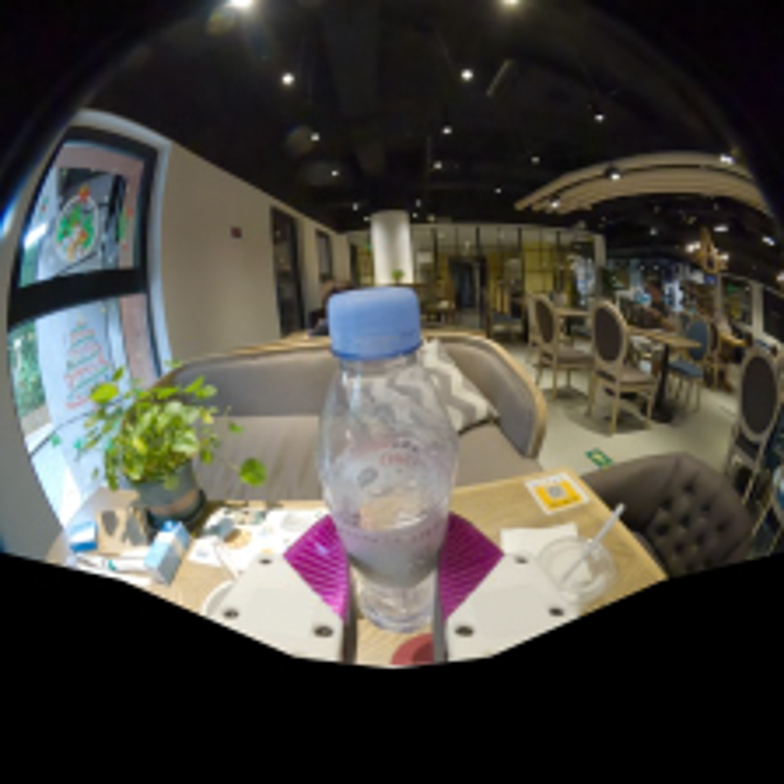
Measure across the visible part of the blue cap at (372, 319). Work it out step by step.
Actual size ~ 1.8 cm
Edges: (372, 288), (372, 358)
Size in the image = 358 - 288 = 70 px
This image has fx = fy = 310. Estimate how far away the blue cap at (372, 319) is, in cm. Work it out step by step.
Distance = focal length * actual size / size in the image = 310 * 1.8 / 70 = 8.0 cm
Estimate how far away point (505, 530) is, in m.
0.407
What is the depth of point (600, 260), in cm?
507.2
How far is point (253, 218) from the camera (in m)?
2.575
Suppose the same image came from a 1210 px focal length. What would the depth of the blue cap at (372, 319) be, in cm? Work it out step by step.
Distance = focal length * actual size / size in the image = 1210 * 1.8 / 70 = 31.1 cm
